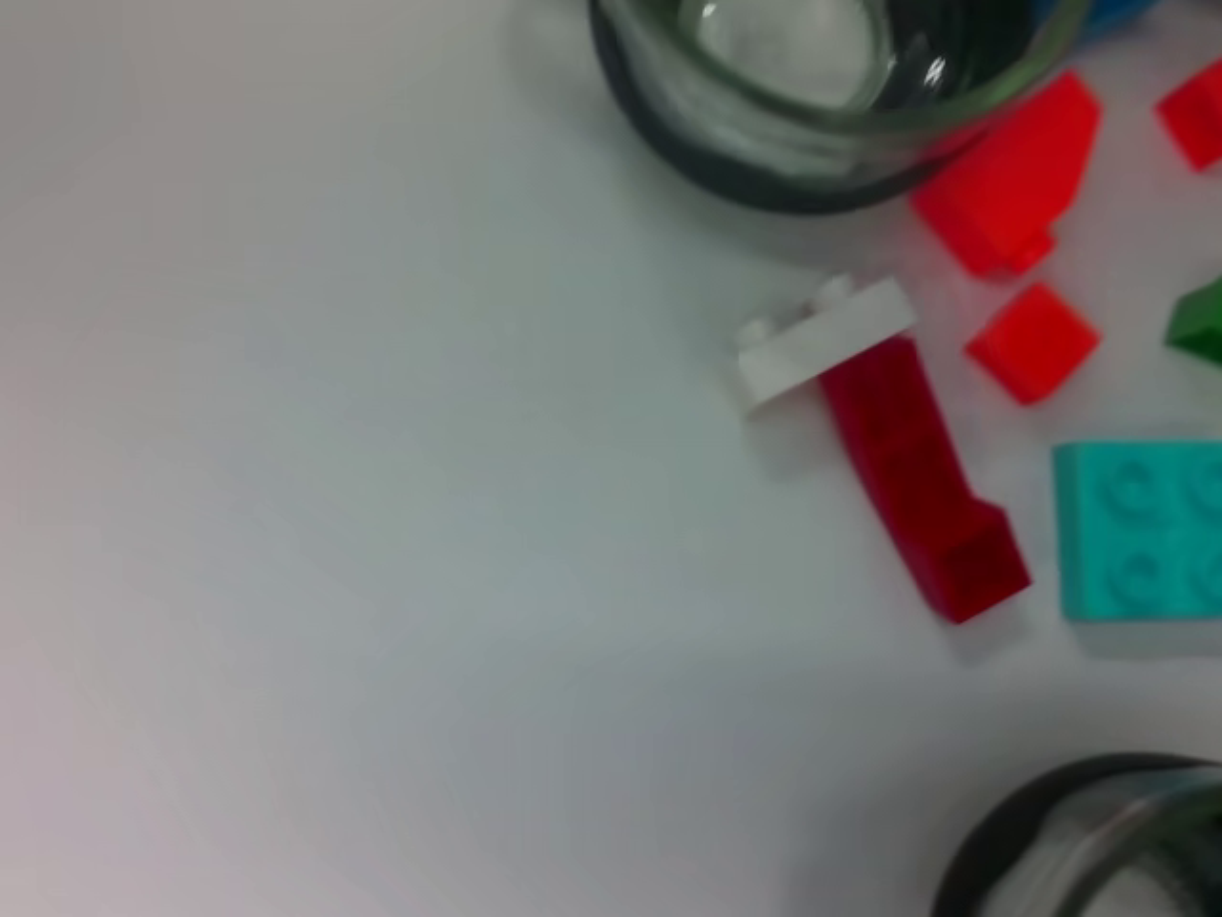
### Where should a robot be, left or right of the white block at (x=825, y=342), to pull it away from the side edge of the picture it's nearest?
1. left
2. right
1

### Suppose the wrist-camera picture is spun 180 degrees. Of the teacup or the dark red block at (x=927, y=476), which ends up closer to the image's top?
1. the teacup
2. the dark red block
2

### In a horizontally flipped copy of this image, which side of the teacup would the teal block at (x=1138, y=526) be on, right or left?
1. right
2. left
2

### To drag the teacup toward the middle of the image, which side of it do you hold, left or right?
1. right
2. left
2

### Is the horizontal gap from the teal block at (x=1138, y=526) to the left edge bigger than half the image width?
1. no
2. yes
2

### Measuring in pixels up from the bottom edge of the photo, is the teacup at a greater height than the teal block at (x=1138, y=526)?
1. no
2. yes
2

